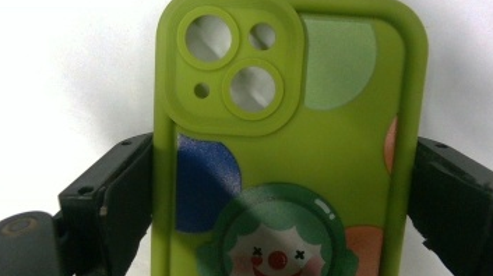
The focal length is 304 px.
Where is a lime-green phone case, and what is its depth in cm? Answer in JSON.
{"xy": [286, 157], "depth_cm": 8.0}
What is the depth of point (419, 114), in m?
0.08
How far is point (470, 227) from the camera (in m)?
0.06
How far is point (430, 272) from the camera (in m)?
0.11
